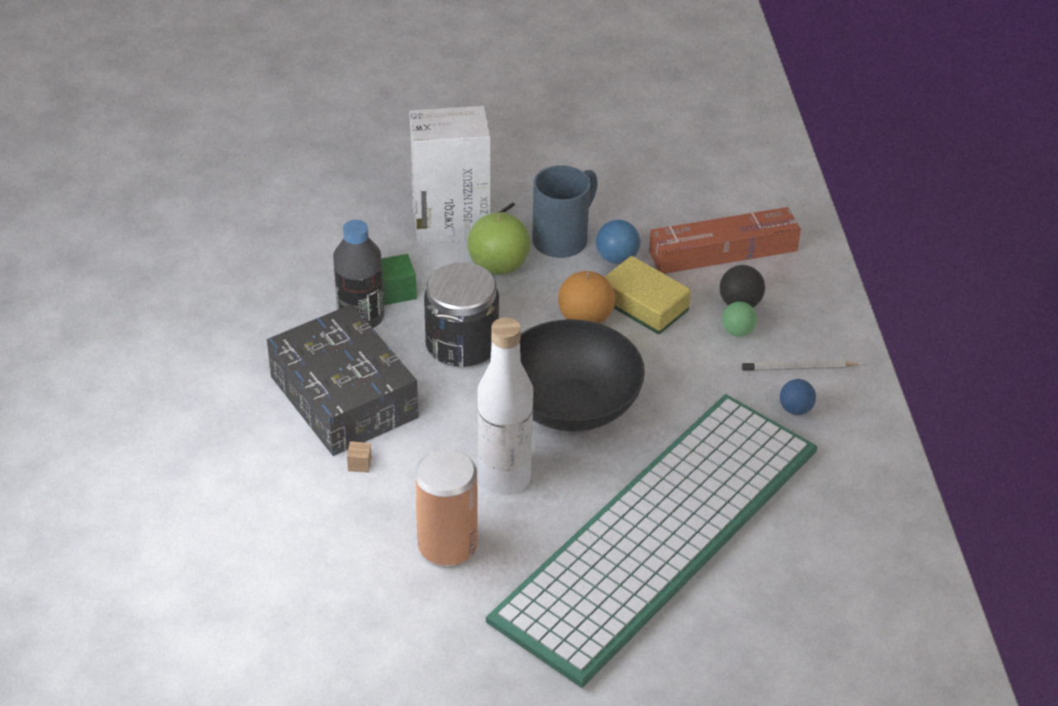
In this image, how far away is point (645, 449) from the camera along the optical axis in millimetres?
2146

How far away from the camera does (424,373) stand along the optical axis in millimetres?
2230

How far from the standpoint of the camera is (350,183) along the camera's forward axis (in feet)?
8.154

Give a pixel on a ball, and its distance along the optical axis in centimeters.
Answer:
(742, 285), 227.8 centimeters

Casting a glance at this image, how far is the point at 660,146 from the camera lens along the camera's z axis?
2.554 m

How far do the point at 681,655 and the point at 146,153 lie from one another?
107.3cm

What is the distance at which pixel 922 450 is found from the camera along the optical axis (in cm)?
215.1

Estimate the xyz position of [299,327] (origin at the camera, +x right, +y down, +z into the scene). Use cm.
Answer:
(-27.0, -3.0, 219.0)

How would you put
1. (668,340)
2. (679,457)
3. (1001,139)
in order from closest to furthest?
(679,457) → (668,340) → (1001,139)

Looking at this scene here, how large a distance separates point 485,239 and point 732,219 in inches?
12.80

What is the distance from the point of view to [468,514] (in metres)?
1.968

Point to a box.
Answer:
(724, 240)

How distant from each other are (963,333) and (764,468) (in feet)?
4.256

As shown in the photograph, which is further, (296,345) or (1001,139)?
(1001,139)

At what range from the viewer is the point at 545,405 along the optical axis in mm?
2189

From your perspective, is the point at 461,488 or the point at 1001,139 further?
the point at 1001,139

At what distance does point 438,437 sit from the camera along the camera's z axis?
215.4cm

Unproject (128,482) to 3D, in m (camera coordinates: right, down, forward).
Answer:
(-0.452, 0.146, 2.097)

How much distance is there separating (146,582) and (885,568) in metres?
0.799
